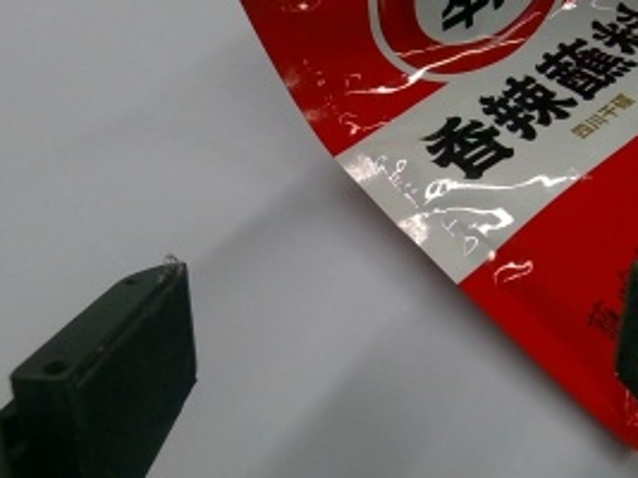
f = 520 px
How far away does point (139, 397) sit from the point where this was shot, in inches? 3.1 in
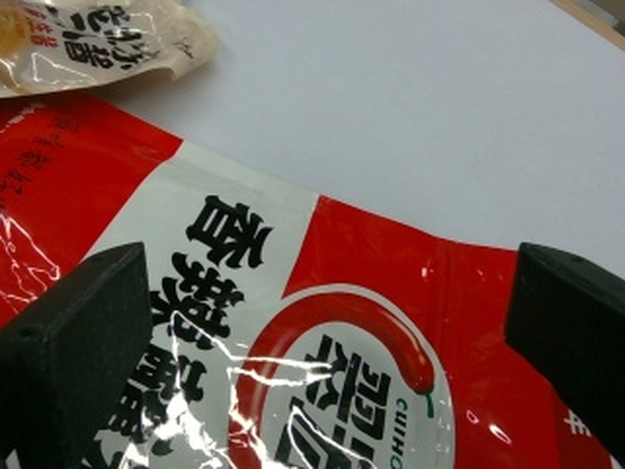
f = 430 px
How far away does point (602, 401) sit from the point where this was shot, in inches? 2.9 in
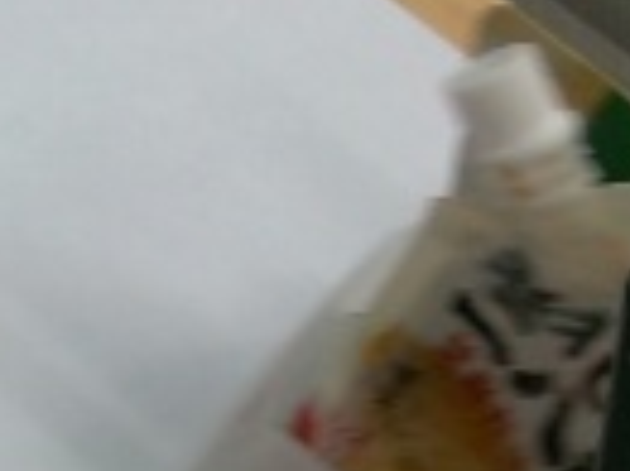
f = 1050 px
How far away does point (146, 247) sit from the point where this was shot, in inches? 13.6 in
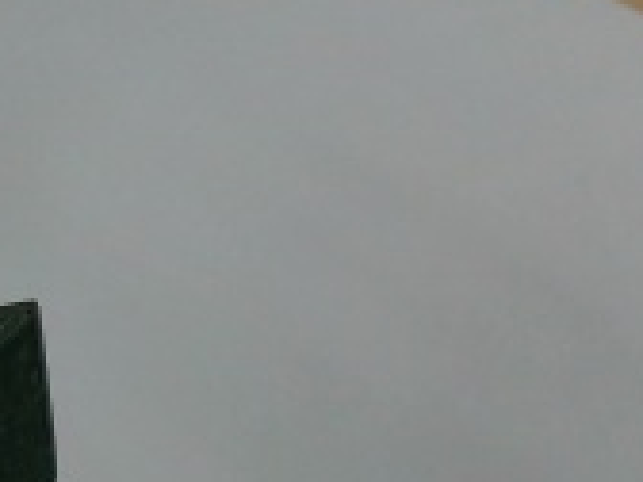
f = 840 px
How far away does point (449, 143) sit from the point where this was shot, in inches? 12.3 in
